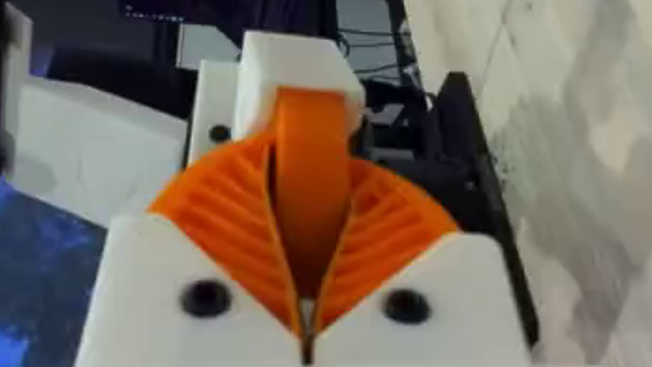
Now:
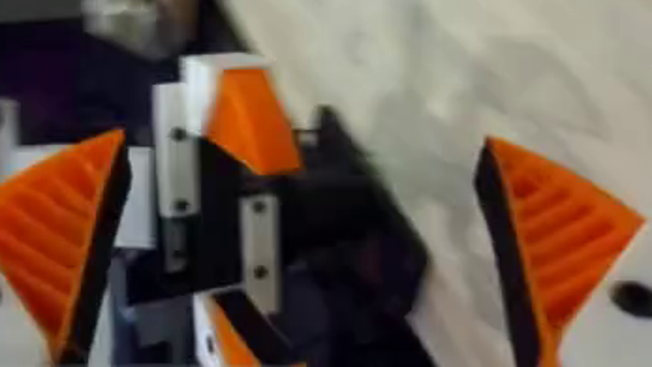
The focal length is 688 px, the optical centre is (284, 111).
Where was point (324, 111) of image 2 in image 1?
[450, 80]
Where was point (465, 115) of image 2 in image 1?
[644, 179]
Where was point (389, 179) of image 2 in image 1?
[511, 200]
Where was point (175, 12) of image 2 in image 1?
out of view
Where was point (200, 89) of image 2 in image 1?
[244, 105]
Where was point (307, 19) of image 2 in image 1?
out of view
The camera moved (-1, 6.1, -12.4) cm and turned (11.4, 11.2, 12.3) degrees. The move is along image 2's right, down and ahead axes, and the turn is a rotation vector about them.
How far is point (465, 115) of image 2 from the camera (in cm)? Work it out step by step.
Match in image 1: (644, 179)
Lens distortion: small
Corrected for the turn = (644, 179) rotated by (-11.4, -11.2, -12.3) degrees = (515, 248)
Shift in y = 248 - 115 = 133 px
Pixels from centre = 248 - 111 = 137 px
Depth = (focal length · move down - pixels from centre · move ahead) / shift = (688 · 6.1 - 137 · (-12.4)) / 133 = (4196.8 - (-1698.8)) / 133 = 5895.6 / 133 = 44.3 cm
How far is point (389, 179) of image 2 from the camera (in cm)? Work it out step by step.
Match in image 1: (511, 200)
Lens distortion: small
Corrected for the turn = (511, 200) rotated by (-11.4, -11.2, -12.3) degrees = (404, 300)
Shift in y = 300 - 179 = 121 px
Pixels from centre = 300 - 111 = 189 px
Depth = (focal length · move down - pixels from centre · move ahead) / shift = (688 · 6.1 - 189 · (-12.4)) / 121 = (4196.8 - (-2343.6)) / 121 = 6540.4 / 121 = 54.1 cm
